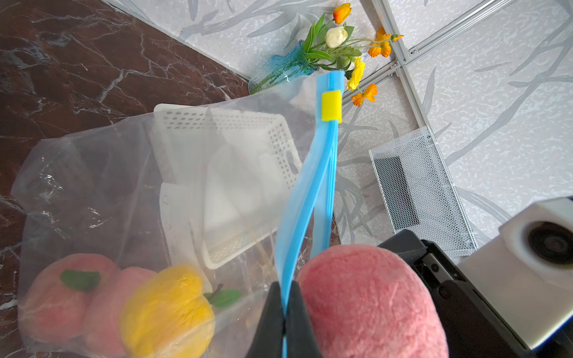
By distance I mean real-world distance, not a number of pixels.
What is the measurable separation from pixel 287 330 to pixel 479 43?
922 millimetres

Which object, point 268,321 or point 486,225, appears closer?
point 268,321

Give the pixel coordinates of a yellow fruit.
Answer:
[167,309]

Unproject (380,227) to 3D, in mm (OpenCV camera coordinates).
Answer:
(359, 176, 762)

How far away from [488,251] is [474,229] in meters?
0.631

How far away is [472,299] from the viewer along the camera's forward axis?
0.128m

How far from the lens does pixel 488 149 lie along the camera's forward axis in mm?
589

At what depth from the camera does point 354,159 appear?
846 mm

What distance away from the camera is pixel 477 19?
616 millimetres

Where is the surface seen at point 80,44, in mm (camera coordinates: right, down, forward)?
(-338, -205, 330)

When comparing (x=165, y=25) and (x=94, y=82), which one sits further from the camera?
(x=165, y=25)

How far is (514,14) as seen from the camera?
574 mm

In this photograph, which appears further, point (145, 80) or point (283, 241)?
point (145, 80)

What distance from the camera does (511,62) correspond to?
57.1 centimetres

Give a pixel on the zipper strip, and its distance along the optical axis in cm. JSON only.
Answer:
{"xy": [312, 191], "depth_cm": 9.1}

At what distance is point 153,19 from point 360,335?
638 millimetres

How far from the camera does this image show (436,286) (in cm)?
15.1

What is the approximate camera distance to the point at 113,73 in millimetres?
354

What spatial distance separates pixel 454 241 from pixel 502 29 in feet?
1.962
